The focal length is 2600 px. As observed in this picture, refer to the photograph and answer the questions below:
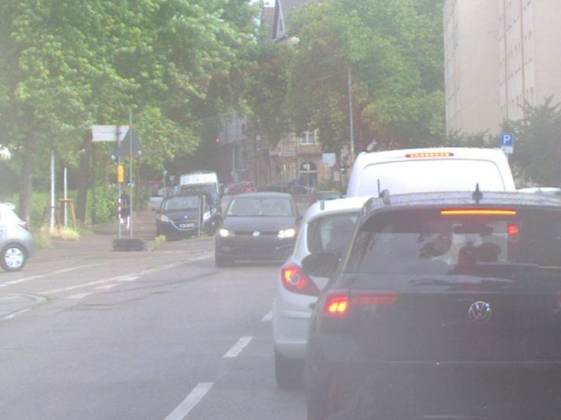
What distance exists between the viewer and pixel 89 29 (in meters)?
70.0

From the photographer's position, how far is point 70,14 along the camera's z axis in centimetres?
7029

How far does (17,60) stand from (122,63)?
2.99m

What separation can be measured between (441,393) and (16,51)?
60.2 meters

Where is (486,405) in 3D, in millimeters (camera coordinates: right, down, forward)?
(1004, 949, 12654)

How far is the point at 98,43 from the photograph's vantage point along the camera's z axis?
7011 centimetres

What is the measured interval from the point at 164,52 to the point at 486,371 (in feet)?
197

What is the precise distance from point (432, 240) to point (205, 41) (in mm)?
59557

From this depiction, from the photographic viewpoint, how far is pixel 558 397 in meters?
12.4

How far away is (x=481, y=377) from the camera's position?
499 inches

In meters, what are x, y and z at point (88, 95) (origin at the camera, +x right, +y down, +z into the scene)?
(-5.07, -3.00, 69.03)

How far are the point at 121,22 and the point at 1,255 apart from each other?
63.3ft

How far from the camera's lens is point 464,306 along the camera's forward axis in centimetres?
1273

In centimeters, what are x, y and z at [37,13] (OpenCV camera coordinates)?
(-650, -525, 7015)

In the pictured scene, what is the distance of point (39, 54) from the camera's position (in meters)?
71.2

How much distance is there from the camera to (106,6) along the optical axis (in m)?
69.4

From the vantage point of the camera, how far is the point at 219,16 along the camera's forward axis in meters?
72.6
